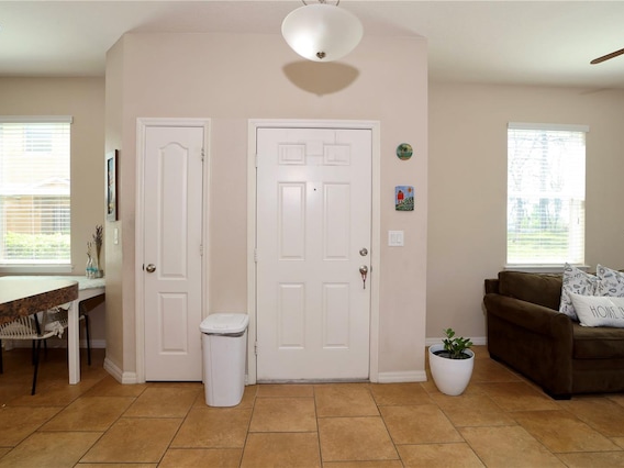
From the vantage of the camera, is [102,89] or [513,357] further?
[102,89]

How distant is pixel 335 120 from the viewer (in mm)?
2958

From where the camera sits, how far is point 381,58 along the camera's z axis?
299 centimetres

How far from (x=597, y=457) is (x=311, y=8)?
9.22ft

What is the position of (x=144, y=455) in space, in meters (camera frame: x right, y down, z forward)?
(-0.96, 1.26, 2.03)

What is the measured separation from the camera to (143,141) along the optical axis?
294cm

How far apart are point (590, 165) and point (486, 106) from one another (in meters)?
1.38

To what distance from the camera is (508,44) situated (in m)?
3.08

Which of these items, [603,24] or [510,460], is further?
[603,24]

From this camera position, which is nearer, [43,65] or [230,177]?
[230,177]

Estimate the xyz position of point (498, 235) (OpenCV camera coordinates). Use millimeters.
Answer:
(2046, 19, 3882)

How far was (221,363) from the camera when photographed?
2.57 m

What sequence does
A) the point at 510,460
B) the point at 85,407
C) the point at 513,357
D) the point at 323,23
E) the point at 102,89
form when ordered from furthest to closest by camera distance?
the point at 102,89
the point at 513,357
the point at 85,407
the point at 510,460
the point at 323,23

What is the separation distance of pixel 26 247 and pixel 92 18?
248cm

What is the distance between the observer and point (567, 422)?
7.79ft

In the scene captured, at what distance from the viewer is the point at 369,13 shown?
8.76ft

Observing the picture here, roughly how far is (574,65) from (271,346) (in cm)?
391

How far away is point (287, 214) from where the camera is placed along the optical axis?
2.98 m

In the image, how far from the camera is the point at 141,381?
2.95m

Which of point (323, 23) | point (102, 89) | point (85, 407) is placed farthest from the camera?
point (102, 89)

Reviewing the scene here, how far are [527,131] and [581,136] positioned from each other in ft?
2.12

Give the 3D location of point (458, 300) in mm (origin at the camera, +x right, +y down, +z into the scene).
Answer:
(1608, 729, 3875)

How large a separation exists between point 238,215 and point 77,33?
2005mm
